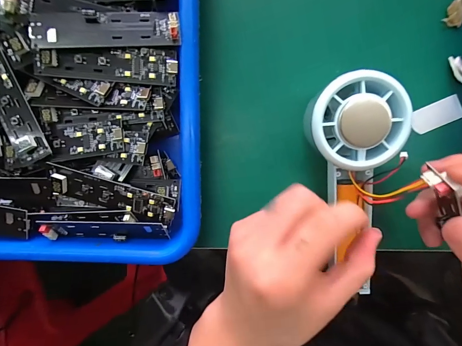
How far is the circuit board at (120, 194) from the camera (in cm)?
19.5
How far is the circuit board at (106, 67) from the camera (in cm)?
18.6
